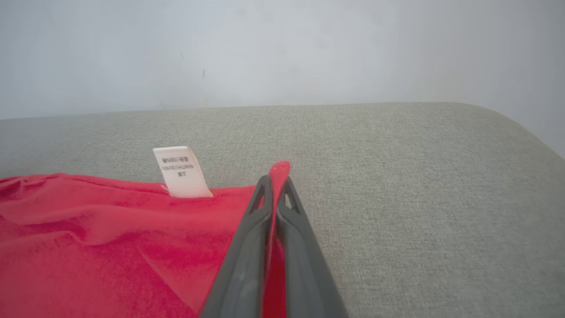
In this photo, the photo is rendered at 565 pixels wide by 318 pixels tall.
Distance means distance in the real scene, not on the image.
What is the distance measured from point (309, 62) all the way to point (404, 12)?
0.531ft

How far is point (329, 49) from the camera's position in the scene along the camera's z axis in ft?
1.222

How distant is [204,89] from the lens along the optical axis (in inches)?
17.27

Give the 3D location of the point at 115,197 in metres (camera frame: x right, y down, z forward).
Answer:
(-0.134, 0.018, 0.167)

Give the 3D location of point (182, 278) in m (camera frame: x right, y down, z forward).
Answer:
(-0.059, 0.060, 0.124)

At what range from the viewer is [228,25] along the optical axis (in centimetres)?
36.0

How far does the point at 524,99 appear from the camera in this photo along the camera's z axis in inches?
15.60

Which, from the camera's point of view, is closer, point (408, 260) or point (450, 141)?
point (408, 260)

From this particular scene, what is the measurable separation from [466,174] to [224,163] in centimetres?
21.6

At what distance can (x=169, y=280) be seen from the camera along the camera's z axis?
124mm

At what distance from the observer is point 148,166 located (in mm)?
207

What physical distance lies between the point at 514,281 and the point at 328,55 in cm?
38.1

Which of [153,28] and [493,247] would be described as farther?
[153,28]

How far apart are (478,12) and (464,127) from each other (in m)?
0.234

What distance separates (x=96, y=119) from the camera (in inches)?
12.01

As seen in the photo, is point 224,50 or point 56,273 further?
point 224,50

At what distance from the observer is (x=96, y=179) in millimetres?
186

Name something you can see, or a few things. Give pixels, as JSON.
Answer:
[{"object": "white label", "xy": [180, 172]}]
